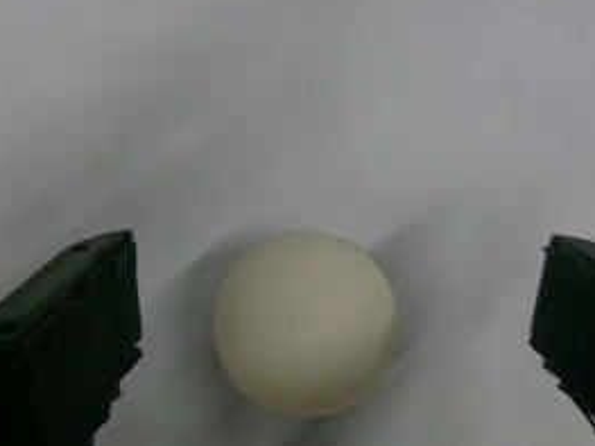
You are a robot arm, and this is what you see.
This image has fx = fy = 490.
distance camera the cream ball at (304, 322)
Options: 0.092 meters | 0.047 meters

0.092 meters

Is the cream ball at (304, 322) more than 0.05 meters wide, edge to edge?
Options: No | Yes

No

